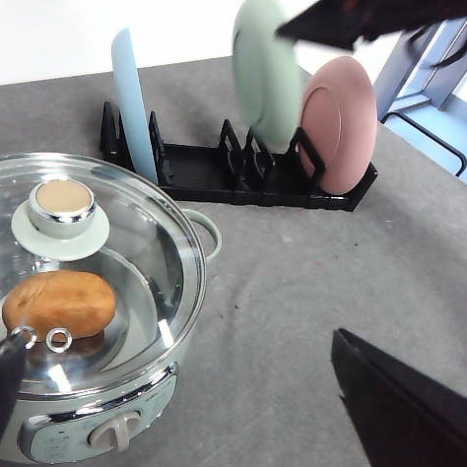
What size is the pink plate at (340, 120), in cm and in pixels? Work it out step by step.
Actual size ≈ 17.5 cm
Edge pixels: (323, 66), (360, 180)
Size in the image = √((360 - 323)² + (180 - 66)²) = 120 px
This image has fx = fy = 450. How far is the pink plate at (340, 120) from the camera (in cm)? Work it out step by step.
Distance from the camera = focal length × actual size / size in the image = 450 × 17.5 / 120 = 65.6 cm
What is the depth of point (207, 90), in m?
0.921
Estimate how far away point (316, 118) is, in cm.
67.7
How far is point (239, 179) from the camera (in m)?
0.661
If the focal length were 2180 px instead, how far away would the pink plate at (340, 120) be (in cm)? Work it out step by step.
Distance from the camera = focal length × actual size / size in the image = 2180 × 17.5 / 120 = 317.9 cm
